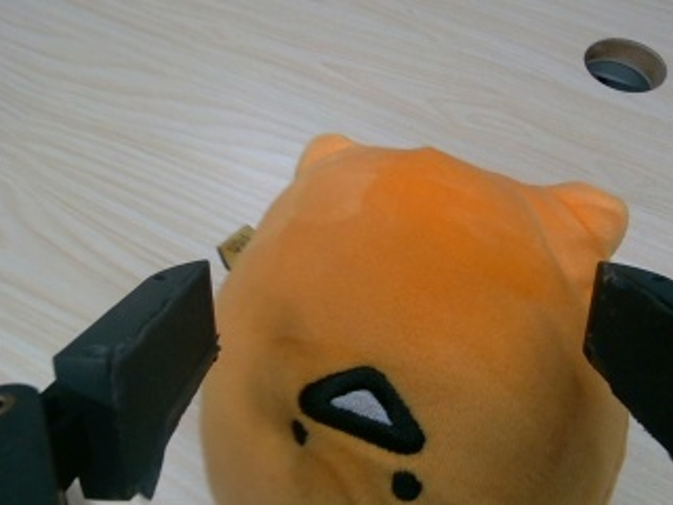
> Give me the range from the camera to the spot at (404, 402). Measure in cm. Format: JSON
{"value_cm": 9.7}
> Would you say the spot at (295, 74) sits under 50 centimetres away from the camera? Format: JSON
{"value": true}
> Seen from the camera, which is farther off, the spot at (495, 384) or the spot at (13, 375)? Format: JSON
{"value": "spot at (13, 375)"}
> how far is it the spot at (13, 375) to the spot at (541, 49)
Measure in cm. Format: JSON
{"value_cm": 34.4}
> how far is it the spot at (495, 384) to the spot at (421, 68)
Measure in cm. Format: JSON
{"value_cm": 24.0}
